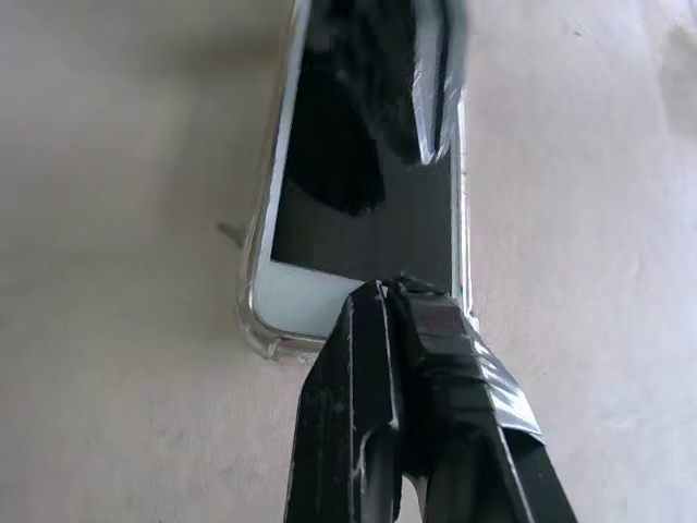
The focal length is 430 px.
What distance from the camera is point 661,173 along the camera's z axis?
21.4cm

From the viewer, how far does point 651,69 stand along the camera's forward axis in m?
0.238

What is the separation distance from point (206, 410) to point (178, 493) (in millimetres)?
18

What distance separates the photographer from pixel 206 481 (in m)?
0.096

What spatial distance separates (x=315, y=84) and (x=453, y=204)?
2.02 inches

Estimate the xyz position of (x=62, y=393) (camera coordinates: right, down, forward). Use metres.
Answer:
(-0.060, 0.028, 0.090)

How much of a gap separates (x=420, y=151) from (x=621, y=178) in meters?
0.147

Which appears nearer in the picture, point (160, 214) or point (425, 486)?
point (425, 486)

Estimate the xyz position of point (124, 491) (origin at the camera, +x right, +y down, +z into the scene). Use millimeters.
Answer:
(-46, 49, 90)

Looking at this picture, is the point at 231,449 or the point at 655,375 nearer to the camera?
the point at 231,449

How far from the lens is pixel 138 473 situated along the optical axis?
9.2 cm

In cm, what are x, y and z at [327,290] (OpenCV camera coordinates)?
(-0.4, 0.7, 9.9)

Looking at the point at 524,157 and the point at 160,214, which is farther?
the point at 524,157

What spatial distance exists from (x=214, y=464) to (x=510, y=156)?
0.500 ft

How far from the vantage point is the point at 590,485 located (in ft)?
0.477

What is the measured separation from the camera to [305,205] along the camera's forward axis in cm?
10.6

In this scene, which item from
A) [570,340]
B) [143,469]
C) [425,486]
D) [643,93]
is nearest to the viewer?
[425,486]

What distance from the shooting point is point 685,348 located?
18.1 centimetres

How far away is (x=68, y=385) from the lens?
91 millimetres

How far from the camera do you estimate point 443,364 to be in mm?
62

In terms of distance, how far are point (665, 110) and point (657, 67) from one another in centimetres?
2.9

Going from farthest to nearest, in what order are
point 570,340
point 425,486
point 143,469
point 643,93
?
point 643,93 > point 570,340 > point 143,469 > point 425,486

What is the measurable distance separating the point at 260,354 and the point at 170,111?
0.223 ft
